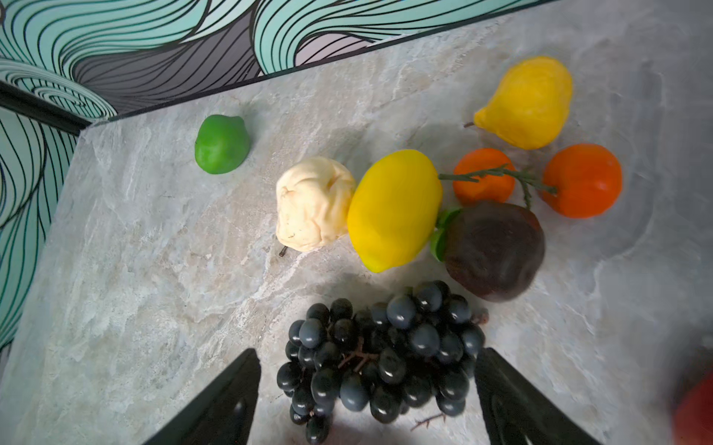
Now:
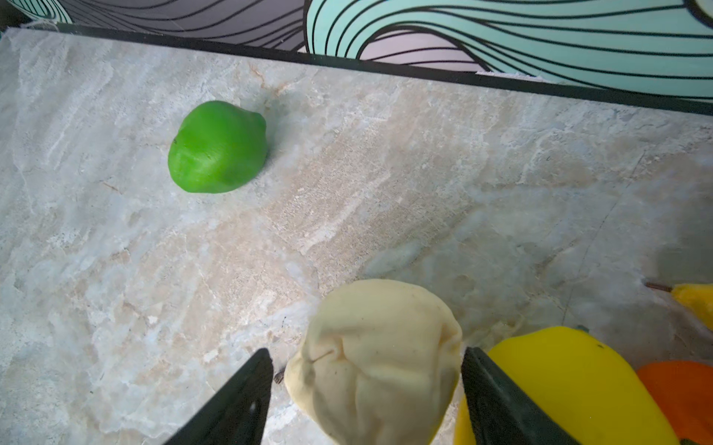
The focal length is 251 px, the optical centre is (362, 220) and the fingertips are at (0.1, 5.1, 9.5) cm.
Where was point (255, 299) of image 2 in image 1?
[261, 221]
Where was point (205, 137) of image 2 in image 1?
[211, 134]
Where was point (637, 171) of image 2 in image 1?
[454, 66]
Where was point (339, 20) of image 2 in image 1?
[274, 46]
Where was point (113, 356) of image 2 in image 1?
[192, 283]
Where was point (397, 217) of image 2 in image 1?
[329, 146]
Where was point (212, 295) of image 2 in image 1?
[238, 229]
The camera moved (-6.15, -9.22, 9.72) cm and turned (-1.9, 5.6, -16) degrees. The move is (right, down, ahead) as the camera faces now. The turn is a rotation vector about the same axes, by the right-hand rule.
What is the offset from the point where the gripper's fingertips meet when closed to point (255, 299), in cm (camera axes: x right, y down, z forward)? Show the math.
Match in image 1: (261, 221)
Lens distortion: small
Corrected for the turn = (261, 221) rotated by (1.9, -5.6, 16) degrees = (236, 180)
Shift in y = 180 - 299 = -119 px
Pixels from centre = 180 - 220 = -40 px
Depth = (focal length * move down - pixels from centre * move ahead) / shift = (251 * (-9.22) - (-40) * 9.72) / (-119) = (-2314.22 - (-388.8)) / (-119) = -1925.42 / (-119) = 16.2 cm
Right of the camera ~ -6.9 cm
Down from the camera ~ 4.7 cm
Offset = (right, down, depth) - fingertips = (-6.9, 4.7, 16.2) - (0.1, 5.1, 9.5) = (-7.0, -0.4, 6.7) cm
Between the fingers? no
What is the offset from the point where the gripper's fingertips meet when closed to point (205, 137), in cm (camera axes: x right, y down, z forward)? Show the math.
Match in image 1: (211, 134)
Lens distortion: small
Corrected for the turn = (211, 134) rotated by (1.9, -5.6, 16) degrees = (207, 74)
Shift in y = 74 - 137 = -63 px
Pixels from centre = 74 - 220 = -146 px
Depth = (focal length * move down - pixels from centre * move ahead) / shift = (251 * (-9.22) - (-146) * 9.72) / (-63) = (-2314.22 - (-1419.12)) / (-63) = -895.1 / (-63) = 14.2 cm
Right of the camera ~ -9.0 cm
Down from the camera ~ -4.4 cm
Offset = (right, down, depth) - fingertips = (-9.0, -4.4, 14.2) - (0.1, 5.1, 9.5) = (-9.1, -9.5, 4.7) cm
Between the fingers? no
